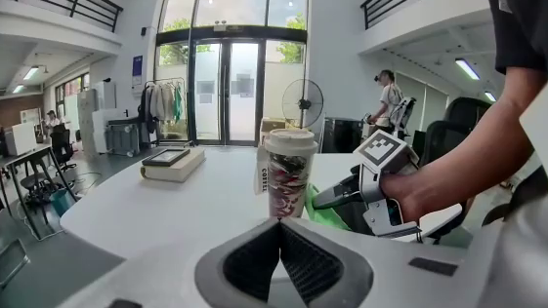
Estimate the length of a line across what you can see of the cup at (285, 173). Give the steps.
Real span ≈ 6.9 cm
Edge pixels: (267, 174), (309, 172)
Apparent span = sqrt((309 - 267)^2 + (174 - 172)^2) = 42 px
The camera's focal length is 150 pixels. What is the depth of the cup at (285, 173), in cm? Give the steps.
Depth = focal length * real span / apparent span = 150 * 6.9 / 42 = 24.6 cm
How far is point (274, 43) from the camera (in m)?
2.929
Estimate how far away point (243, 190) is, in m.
0.402
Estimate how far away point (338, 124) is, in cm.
243.2
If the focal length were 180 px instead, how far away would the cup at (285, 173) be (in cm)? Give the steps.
Depth = focal length * real span / apparent span = 180 * 6.9 / 42 = 29.6 cm
